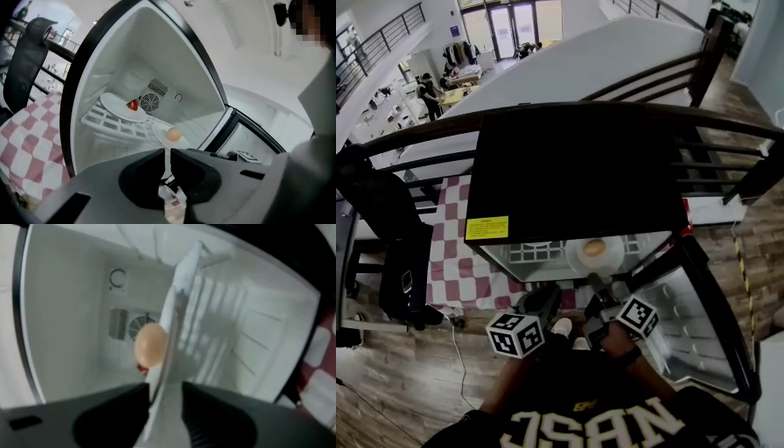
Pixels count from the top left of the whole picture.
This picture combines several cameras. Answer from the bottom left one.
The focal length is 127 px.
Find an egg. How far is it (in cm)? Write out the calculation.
Location: (148, 346)
Edge pixels: (150, 322), (150, 368)
Size in the image = 368 - 322 = 46 px
Actual size ≈ 5.6 cm
Depth = focal length · actual size / size in the image = 127 · 5.6 / 46 = 15.5 cm
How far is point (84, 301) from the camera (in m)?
0.24
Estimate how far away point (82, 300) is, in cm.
22.9
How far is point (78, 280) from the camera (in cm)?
19.9
